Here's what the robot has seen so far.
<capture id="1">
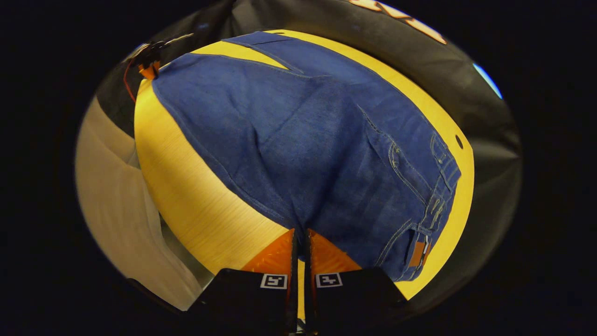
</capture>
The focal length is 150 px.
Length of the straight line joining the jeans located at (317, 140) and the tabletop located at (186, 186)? Approximately 18.7 centimeters.
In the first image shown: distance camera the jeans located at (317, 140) Approximately 17.0 centimeters.
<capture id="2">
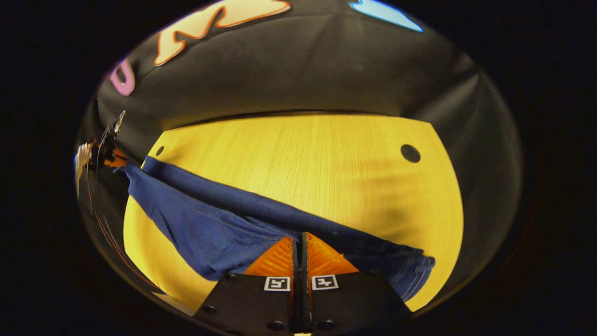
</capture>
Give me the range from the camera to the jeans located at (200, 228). Approximately 17.3 centimeters.
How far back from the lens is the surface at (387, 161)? Approximately 27.4 centimeters.
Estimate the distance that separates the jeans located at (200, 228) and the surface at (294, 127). Approximately 31.0 centimeters.
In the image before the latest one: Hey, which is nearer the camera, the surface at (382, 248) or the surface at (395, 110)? The surface at (382, 248).
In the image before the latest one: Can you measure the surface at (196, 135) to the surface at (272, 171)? Approximately 13.7 centimeters.
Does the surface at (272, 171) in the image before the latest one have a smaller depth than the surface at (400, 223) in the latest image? Yes.
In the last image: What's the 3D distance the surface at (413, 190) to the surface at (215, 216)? Approximately 35.6 centimeters.
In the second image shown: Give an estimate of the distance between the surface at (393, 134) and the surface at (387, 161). Approximately 10.3 centimeters.
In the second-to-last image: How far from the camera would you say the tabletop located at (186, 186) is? Approximately 16.2 centimeters.
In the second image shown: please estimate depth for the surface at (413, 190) Approximately 23.3 centimeters.
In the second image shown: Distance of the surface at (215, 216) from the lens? Approximately 18.4 centimeters.
